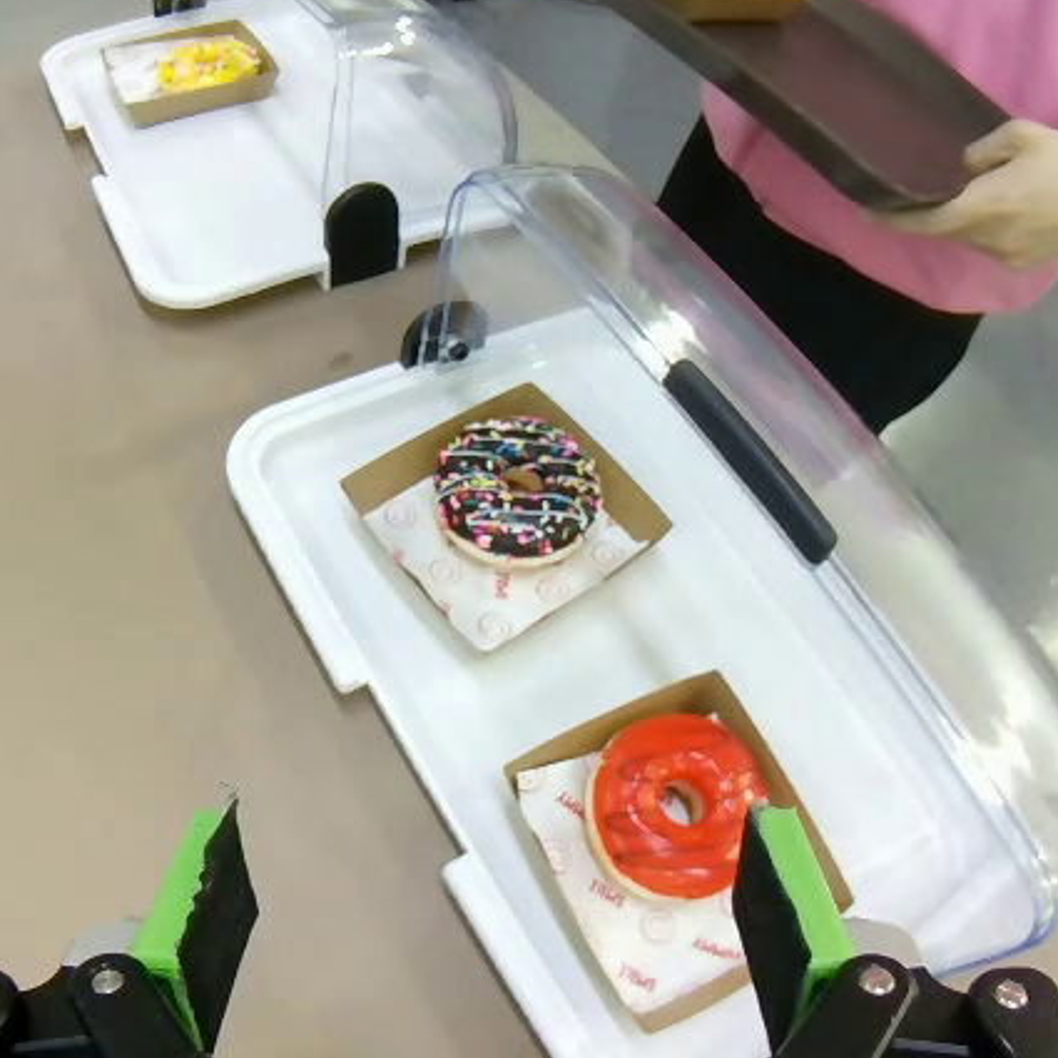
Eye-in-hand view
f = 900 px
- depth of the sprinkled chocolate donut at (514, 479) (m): 0.495
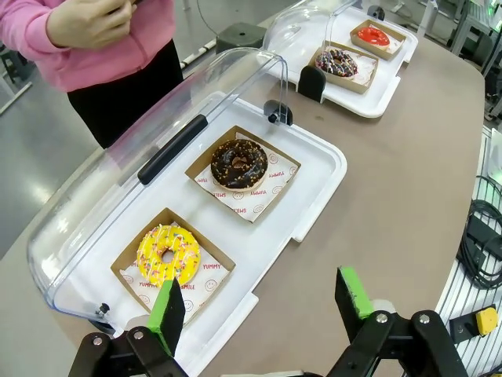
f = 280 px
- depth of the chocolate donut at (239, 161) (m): 0.454
